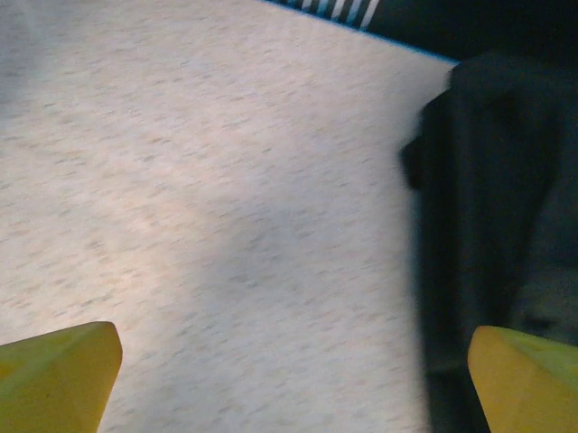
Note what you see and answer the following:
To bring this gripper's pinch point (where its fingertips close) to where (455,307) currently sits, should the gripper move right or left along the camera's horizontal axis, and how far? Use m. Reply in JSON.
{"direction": "right", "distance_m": 0.106}

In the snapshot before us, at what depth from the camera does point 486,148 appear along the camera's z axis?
0.261 metres

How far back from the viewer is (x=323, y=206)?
28.7cm

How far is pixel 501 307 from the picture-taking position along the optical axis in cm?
21.3

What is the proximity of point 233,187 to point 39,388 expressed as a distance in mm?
219

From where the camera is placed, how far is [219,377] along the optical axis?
0.705ft

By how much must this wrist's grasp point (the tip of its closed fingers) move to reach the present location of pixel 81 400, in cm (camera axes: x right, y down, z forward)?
(-4.8, 0.8, -1.4)

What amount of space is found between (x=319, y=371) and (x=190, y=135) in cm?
20.7

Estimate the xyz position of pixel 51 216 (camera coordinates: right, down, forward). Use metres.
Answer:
(-0.163, 0.000, 0.239)

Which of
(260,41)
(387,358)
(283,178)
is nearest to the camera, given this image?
(387,358)

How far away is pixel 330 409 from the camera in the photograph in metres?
0.219

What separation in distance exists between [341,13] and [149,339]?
40.4cm

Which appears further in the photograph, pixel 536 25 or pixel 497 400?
pixel 536 25

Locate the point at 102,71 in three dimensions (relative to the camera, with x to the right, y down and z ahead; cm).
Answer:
(-16.4, -12.7, 30.6)

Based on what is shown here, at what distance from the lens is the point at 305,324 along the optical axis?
24.0 centimetres

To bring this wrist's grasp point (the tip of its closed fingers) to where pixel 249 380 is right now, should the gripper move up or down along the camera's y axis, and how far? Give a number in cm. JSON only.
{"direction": "down", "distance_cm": 6.8}

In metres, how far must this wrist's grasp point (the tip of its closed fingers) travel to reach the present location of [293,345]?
0.148

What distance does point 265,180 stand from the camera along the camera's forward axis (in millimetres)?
286

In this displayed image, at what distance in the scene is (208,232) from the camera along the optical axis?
0.842 feet

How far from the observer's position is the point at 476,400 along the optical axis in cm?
20.3

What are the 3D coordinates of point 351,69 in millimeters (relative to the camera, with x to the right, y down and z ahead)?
(67, -157, 373)

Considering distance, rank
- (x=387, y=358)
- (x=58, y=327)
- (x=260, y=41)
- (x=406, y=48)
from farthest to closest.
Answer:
(x=406, y=48) → (x=260, y=41) → (x=387, y=358) → (x=58, y=327)

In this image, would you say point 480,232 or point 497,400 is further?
point 480,232

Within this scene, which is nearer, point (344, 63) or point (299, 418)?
point (299, 418)

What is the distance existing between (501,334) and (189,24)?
38.4cm

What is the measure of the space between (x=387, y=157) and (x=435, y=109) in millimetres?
57

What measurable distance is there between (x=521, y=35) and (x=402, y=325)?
0.373 metres
